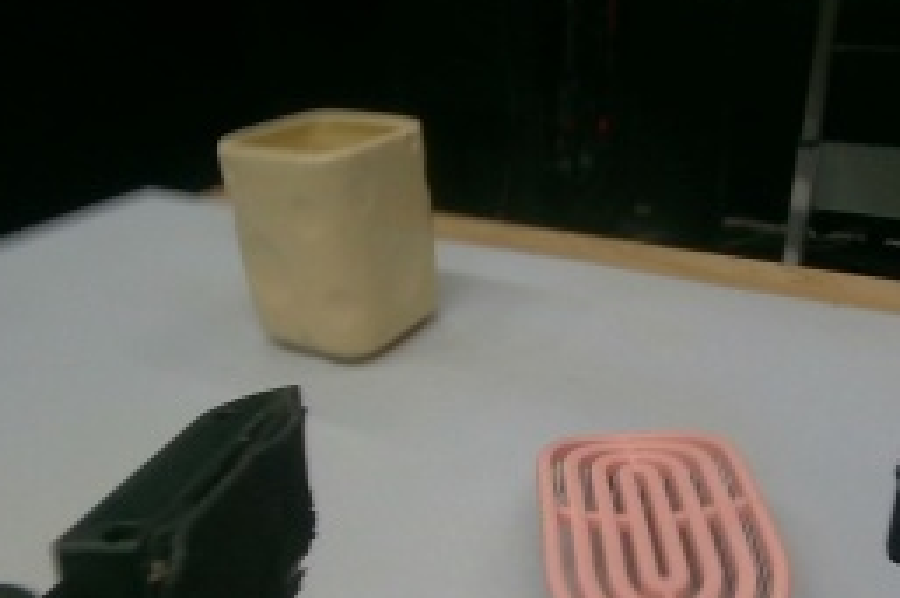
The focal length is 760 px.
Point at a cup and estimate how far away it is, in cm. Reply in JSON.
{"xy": [320, 166], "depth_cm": 34.5}
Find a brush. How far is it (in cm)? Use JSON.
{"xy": [663, 547], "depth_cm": 23.9}
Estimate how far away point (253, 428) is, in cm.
8.4
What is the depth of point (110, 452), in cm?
34.5
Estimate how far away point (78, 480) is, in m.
0.329
